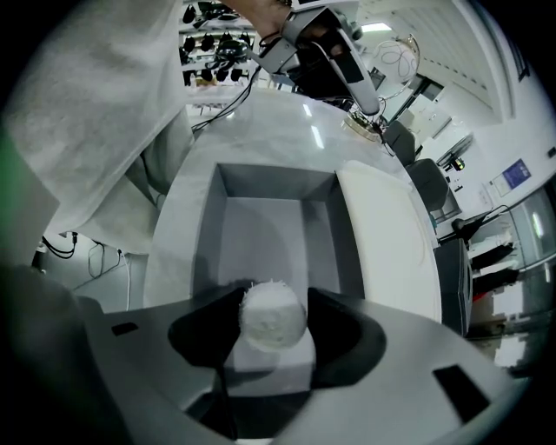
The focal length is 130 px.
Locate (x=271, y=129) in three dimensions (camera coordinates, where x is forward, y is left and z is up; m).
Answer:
(0.244, 0.011, 0.207)

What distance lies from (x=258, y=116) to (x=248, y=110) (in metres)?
0.043

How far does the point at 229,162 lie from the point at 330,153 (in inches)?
8.39

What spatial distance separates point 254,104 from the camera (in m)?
0.289

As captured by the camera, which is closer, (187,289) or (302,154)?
(187,289)

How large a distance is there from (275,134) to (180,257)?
274 mm

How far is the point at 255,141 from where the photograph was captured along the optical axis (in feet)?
0.712

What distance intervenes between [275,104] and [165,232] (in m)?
0.438

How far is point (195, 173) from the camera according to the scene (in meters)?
0.164

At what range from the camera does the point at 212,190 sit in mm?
166

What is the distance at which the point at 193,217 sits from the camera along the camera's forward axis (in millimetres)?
141

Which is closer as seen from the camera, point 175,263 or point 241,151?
point 175,263

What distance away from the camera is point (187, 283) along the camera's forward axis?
114mm

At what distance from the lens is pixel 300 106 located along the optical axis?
13.61 inches

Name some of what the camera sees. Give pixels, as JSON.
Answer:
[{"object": "white spiky ball", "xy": [273, 321]}]

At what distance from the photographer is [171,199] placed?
5.58 inches

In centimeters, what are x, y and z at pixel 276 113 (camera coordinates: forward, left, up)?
(28.6, 0.0, 30.1)

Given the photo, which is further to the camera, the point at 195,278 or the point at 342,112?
the point at 342,112
